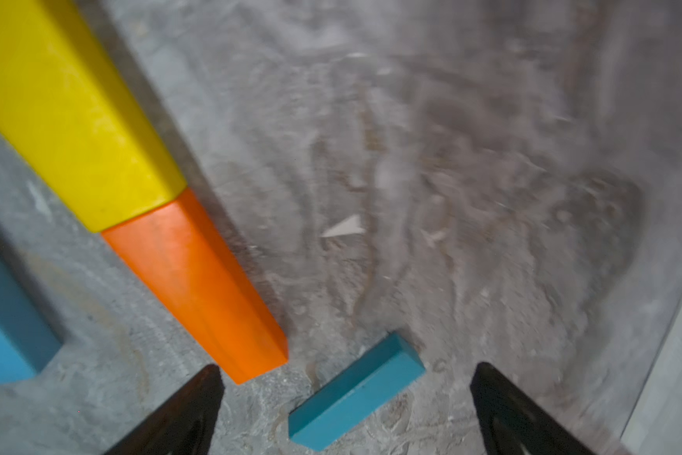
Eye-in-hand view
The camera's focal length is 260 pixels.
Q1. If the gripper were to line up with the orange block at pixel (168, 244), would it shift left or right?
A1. left

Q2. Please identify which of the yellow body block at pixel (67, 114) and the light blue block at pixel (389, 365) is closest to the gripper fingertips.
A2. the light blue block

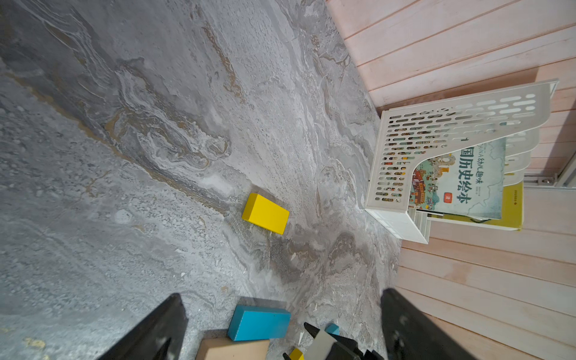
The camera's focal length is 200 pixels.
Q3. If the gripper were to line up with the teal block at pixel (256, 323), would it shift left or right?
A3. left

